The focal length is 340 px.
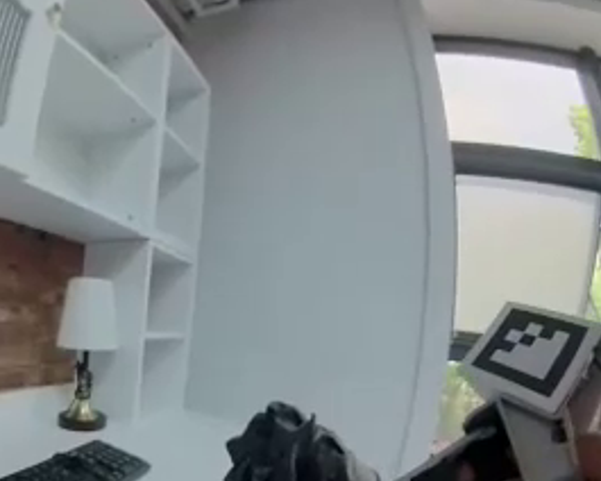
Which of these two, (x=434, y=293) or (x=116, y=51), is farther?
(x=434, y=293)

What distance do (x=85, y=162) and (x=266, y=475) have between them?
98.1 cm

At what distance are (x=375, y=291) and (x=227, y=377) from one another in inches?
24.63

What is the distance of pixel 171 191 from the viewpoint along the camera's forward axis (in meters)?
1.16

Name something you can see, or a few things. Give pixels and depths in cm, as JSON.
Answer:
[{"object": "umbrella", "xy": [286, 461], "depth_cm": 21.9}]

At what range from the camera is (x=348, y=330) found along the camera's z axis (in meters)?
1.27

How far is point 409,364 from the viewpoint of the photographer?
1.24m

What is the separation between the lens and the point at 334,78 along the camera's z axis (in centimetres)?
157.0

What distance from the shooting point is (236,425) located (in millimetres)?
973

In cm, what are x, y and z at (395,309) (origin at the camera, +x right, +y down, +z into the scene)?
(34.3, 23.1, 129.3)

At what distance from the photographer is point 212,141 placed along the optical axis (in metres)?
1.52

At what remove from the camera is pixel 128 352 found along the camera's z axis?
2.497ft

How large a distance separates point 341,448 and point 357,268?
111.8 cm

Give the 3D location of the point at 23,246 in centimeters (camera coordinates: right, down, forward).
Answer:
(-69.8, -2.9, 71.7)

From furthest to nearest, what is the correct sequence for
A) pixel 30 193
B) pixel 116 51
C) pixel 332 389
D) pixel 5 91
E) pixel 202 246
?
1. pixel 202 246
2. pixel 332 389
3. pixel 116 51
4. pixel 30 193
5. pixel 5 91

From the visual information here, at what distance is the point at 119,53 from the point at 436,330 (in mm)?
1386

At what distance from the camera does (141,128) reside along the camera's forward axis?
0.90 m

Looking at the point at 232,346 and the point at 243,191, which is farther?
the point at 243,191
